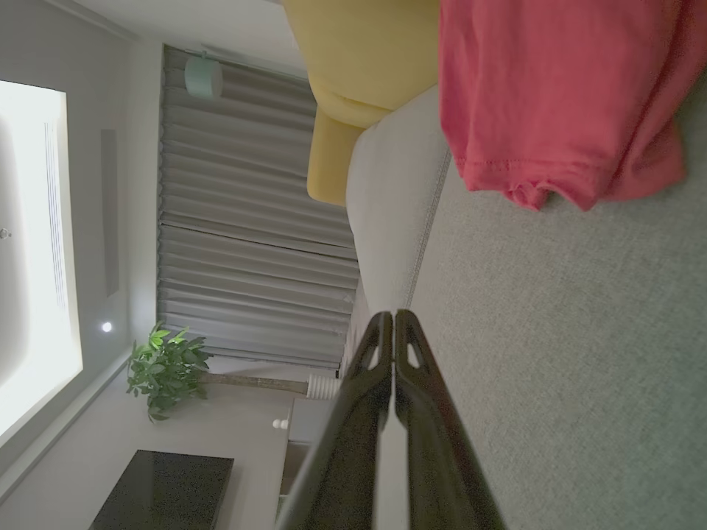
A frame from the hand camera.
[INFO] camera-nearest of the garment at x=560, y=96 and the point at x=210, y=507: The garment at x=560, y=96
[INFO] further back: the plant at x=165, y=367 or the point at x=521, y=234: The plant at x=165, y=367
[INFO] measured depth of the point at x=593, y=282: 0.147 m
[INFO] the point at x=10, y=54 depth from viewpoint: 2.191 m
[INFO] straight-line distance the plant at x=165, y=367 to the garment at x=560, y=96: 3.644 m
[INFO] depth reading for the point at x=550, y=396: 0.159 m
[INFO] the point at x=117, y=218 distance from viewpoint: 3.560 m
